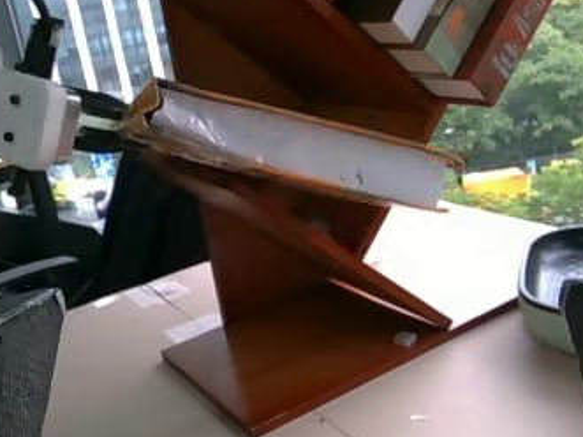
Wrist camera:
lens-to-spot at [511, 4] distance ... 431mm
distance camera to the spot at [377, 46] ... 450mm
the book located at [293, 154] z-depth ... 406mm
